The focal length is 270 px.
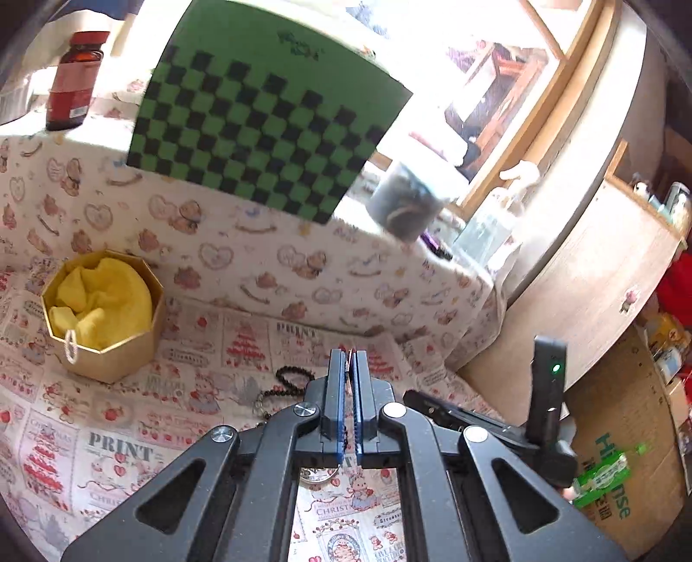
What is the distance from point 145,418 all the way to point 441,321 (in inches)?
16.67

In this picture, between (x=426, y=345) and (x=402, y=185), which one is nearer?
(x=402, y=185)

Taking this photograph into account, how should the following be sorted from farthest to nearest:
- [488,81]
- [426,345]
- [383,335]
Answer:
[488,81]
[426,345]
[383,335]

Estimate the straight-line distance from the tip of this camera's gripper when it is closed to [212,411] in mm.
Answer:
138

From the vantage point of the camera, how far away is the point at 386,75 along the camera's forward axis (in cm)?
13.4

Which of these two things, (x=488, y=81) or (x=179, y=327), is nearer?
(x=179, y=327)

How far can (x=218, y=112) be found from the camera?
0.128 m

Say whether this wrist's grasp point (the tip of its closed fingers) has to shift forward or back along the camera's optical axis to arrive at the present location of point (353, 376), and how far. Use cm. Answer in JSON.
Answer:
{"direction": "back", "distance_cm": 2.7}

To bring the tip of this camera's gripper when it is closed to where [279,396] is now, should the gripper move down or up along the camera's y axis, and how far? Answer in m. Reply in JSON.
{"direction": "down", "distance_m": 0.065}

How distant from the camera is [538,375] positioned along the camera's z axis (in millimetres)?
149

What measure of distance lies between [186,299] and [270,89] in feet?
0.739

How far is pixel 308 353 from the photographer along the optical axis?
0.298 m

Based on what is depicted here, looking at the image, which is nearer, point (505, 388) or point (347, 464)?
point (347, 464)

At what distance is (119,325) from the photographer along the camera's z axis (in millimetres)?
159

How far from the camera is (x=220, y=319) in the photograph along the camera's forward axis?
0.264 metres

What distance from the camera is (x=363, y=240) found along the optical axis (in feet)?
0.874

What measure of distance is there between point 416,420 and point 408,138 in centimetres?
28.8

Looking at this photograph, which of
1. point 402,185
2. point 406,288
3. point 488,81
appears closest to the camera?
point 402,185

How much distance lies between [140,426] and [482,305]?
47.0cm

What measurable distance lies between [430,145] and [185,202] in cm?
40.8

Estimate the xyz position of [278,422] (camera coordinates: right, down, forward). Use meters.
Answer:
(-0.020, 0.040, 0.072)

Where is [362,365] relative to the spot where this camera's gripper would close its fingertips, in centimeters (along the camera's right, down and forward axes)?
(0.8, -0.3, -2.3)

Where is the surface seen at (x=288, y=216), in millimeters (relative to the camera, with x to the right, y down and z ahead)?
(-49, -63, 223)

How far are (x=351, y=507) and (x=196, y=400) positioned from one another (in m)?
0.160

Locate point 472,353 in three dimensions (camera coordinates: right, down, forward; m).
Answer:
(0.258, 0.131, 0.482)

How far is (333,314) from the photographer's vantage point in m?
0.335

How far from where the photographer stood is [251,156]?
0.158 metres
